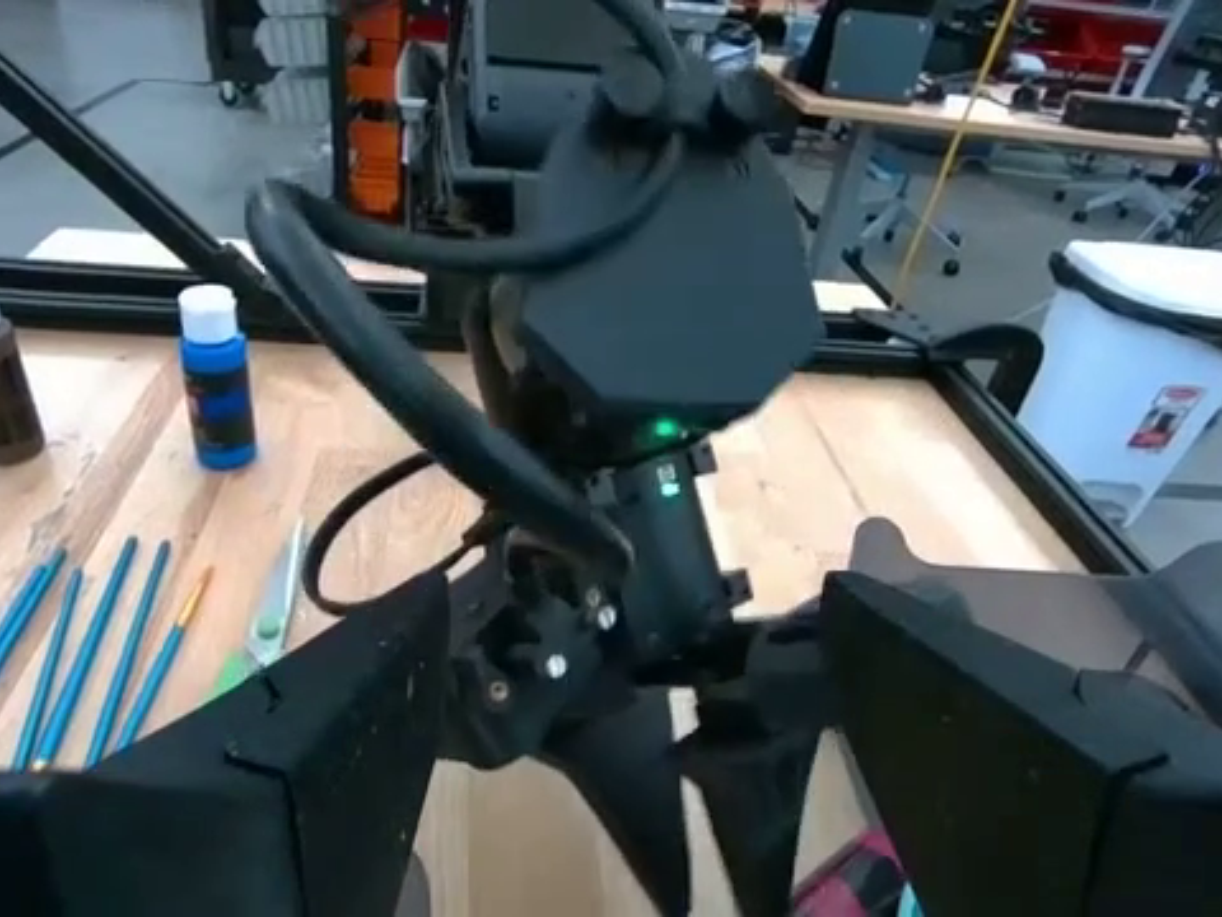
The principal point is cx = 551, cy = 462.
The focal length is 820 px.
Input: Estimate the camera-relative 3D coordinates of the blue bottle. Units: centimeters. Axes: x forward, y right, z down.
Output: (42.5, -17.8, -4.6)
